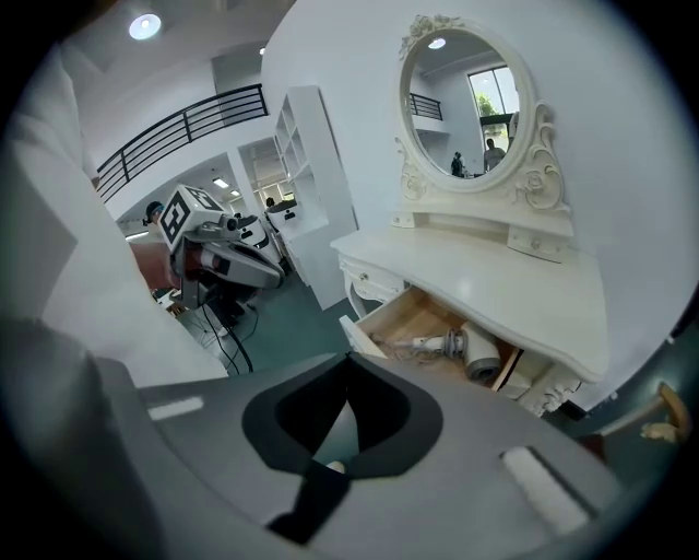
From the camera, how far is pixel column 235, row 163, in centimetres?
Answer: About 227.9 centimetres
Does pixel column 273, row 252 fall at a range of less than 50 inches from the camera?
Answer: No
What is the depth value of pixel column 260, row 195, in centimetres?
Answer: About 377.9 centimetres
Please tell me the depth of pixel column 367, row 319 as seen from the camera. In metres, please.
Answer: About 0.417 metres
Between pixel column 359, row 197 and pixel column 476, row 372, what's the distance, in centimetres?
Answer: About 127.8 centimetres
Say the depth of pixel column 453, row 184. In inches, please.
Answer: About 20.7 inches
